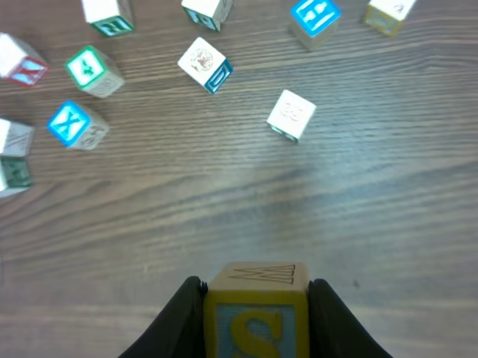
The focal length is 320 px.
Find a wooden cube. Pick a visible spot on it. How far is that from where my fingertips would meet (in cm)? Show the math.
Where the fingertips would meet: pixel (266, 296), depth: about 9.5 cm
Wooden cube: pixel (255, 302), depth: about 8.2 cm
Ahead = object depth - fingertip depth = 8.2 - 9.5 = -1.3 cm
Right of the fingertips: about -0.3 cm
Down from the fingertips: about -0.3 cm
Total distance = sqrt(ahead^2 + right^2 + down^2) = sqrt((-1.3)^2 + (-0.3)^2 + (-0.3)^2) = 1.4 cm
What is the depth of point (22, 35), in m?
0.32
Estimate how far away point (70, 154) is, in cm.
31.4
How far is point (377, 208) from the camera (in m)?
0.28
